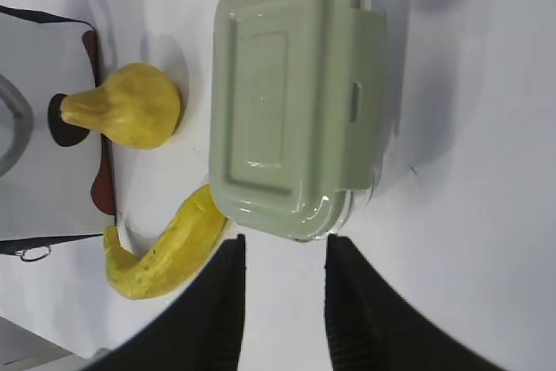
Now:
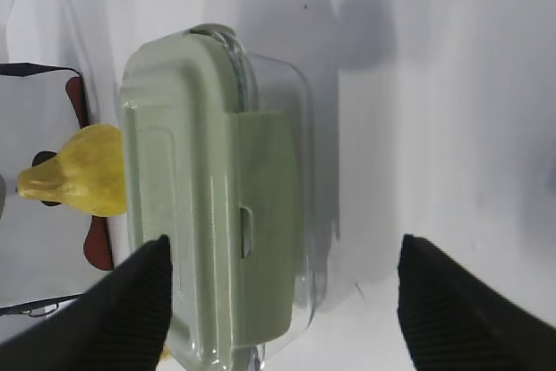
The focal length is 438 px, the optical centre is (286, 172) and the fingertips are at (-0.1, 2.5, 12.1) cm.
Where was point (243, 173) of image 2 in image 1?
[359, 55]
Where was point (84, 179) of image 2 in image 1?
[131, 107]
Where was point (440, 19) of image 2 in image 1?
out of view
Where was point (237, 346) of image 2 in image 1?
[340, 189]
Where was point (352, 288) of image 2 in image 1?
[407, 171]
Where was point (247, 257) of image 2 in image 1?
[354, 121]
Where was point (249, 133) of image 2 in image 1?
[365, 26]
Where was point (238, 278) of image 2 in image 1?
[346, 136]
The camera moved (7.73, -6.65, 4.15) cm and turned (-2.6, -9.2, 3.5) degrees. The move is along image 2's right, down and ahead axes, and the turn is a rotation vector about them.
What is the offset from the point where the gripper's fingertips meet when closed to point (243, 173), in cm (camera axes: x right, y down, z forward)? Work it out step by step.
In image 1: (359, 55)
Lens distortion: small
Without the rotation = (359, 55) rotated by (2.6, 9.2, -3.5) degrees = (427, 22)
Disparity in x = 427 − 243 = 184 px
Pixels from centre = 427 − 286 = 141 px
Depth = (focal length × move right − pixels from centre × move ahead) ÷ disparity = (438 × 7.73 − 141 × 4.15) ÷ 184 = (3385.74 − 585.15) ÷ 184 = 2800.59 ÷ 184 = 15.2 cm
Right of the camera = (x − centre x) × depth ÷ focal length = (243 − 286) × 15.2 ÷ 438 = -1.5 cm
Down from the camera = (y − centre y) × depth ÷ focal length = (173 − 172) × 15.2 ÷ 438 = 0.0 cm
From the fingertips = (right, down, depth) − fingertips = (-1.5, 0.0, 15.2) − (-0.1, 2.5, 12.1) = (-1.4, -2.5, 3.1) cm
Would the fingertips close on that exact spot? no
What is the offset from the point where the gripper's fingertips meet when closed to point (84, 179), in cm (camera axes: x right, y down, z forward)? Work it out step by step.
In image 1: (131, 107)
Lens distortion: small
Without the rotation = (131, 107) rotated by (2.6, 9.2, -3.5) degrees = (202, 97)
Disparity in x = 202 − 84 = 118 px
Pixels from centre = 202 − 286 = -84 px
Depth = (focal length × move right − pixels from centre × move ahead) ÷ disparity = (438 × 7.73 − (-84) × 4.15) ÷ 118 = (3385.74 − (-348.6)) ÷ 118 = 3734.34 ÷ 118 = 31.6 cm
Right of the camera = (x − centre x) × depth ÷ focal length = (84 − 286) × 31.6 ÷ 438 = -14.6 cm
Down from the camera = (y − centre y) × depth ÷ focal length = (179 − 172) × 31.6 ÷ 438 = 0.5 cm
From the fingertips = (right, down, depth) − fingertips = (-14.6, 0.5, 31.6) − (-0.1, 2.5, 12.1) = (-14.5, -2.0, 19.5) cm
Would the fingertips close on that exact spot? no
